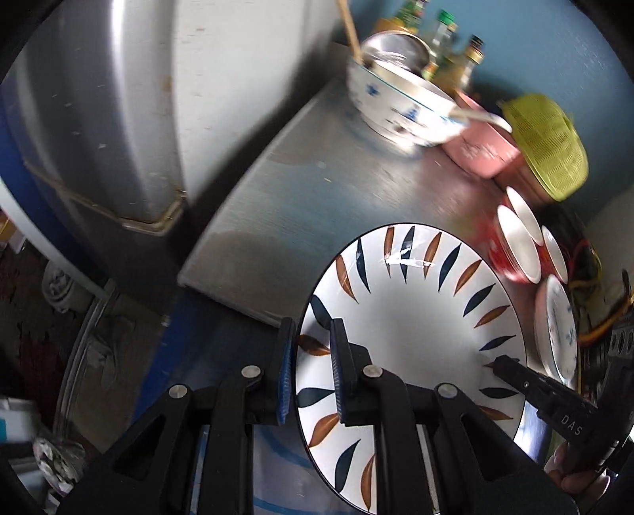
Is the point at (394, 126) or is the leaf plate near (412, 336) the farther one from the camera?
The point at (394, 126).
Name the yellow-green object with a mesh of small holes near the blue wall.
A plastic basket or strainer
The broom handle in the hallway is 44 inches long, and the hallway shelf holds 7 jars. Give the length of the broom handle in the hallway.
44 inches
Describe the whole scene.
A black gripper reaches toward a large white plate with a dark blue and brown leaf pattern around its rim, beside a worn metal countertop. Bowls, a yellow-green basket and some glass bottles are gathered on the far side near a blue wall. A large shiny metal container stands to the left, with a cluttered floor area below it.
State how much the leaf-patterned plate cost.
Can't tell from the photo
